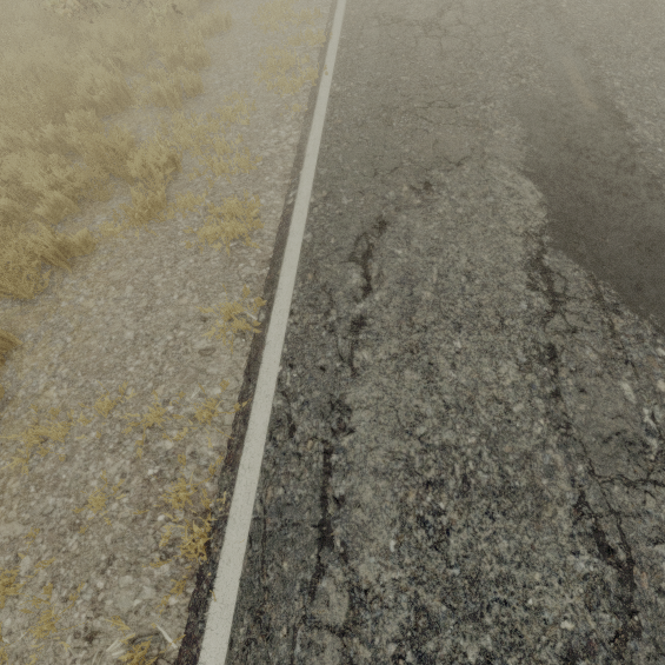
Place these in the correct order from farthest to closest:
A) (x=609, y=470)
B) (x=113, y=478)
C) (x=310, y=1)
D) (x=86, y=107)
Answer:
1. (x=310, y=1)
2. (x=86, y=107)
3. (x=113, y=478)
4. (x=609, y=470)

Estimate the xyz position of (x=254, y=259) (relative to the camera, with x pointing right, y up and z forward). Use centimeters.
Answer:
(-84, 79, 414)

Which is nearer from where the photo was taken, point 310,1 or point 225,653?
point 225,653

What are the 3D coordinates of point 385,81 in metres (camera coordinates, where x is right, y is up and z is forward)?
(0.81, 3.79, 5.71)

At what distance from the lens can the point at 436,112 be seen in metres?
5.14

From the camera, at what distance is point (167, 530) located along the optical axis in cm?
272

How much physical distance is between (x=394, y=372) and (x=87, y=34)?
8675mm

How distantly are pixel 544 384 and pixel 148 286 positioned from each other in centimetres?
390

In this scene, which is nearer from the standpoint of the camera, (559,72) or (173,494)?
(173,494)

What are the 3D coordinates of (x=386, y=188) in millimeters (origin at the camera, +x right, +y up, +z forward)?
(633, 1666, 4375)

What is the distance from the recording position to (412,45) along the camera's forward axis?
247 inches

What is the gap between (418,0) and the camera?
7.26m

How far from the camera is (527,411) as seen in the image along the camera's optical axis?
2.83 meters

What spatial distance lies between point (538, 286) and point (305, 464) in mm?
2610

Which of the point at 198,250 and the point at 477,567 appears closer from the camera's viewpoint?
the point at 477,567

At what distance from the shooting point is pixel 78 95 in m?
6.23

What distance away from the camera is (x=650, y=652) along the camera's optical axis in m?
2.05

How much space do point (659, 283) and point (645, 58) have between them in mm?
4642

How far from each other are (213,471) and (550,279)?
11.1 feet

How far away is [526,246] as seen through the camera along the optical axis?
3709 mm

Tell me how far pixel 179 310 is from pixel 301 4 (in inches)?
315

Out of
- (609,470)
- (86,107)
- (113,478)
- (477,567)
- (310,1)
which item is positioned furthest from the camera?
(310,1)

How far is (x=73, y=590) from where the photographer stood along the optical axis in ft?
8.59
